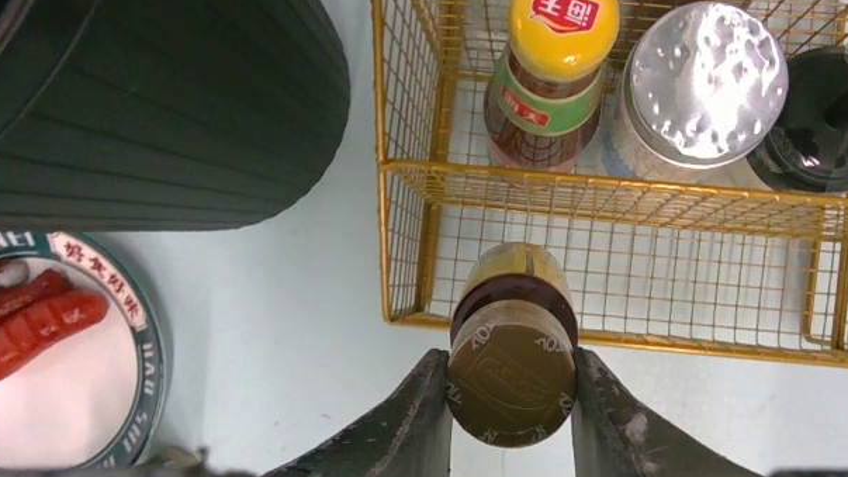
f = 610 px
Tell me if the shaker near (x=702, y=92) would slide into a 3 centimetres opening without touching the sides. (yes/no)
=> No
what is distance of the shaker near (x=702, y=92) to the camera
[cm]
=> 21.4 centimetres
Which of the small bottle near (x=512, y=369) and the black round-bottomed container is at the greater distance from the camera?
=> The black round-bottomed container
